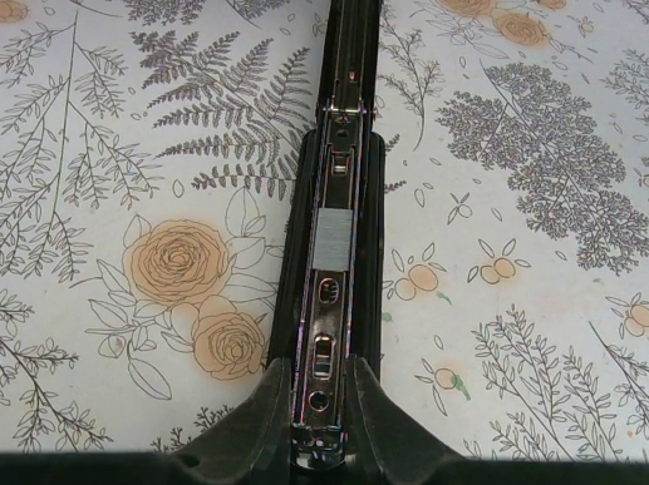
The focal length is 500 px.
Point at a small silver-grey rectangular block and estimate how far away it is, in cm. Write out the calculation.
Pixel: (334, 238)
Edge pixels: (314, 238), (349, 241)
Size in pixels = √((349 − 314)² + (241 − 238)²) = 35 px
Real size ≈ 1.2 cm
Depth = focal length × real size ÷ size in pixels = 500 × 1.2 ÷ 35 = 17.1 cm
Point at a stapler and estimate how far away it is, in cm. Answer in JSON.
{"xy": [337, 288], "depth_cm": 16.1}
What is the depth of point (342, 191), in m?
0.18
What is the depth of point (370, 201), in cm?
18.5
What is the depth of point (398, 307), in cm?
19.6
